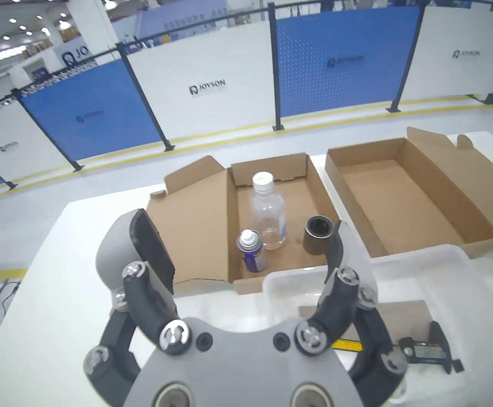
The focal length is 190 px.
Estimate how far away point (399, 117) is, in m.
2.052
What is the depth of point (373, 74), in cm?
192.1
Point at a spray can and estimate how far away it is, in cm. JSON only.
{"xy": [249, 242], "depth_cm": 30.1}
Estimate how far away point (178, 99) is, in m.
2.081
